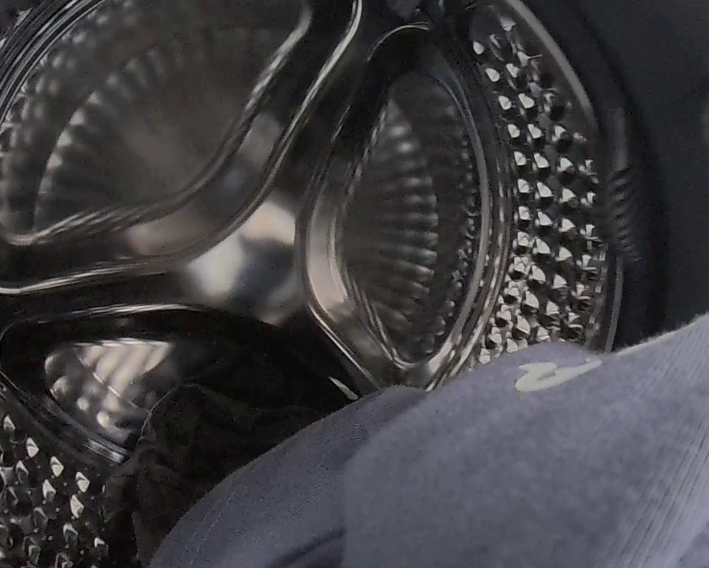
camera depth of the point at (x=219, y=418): 0.306 m.
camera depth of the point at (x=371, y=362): 0.374 m.
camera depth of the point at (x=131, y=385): 0.316 m.
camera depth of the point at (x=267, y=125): 0.272 m.
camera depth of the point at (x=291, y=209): 0.293 m.
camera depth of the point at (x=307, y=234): 0.305 m.
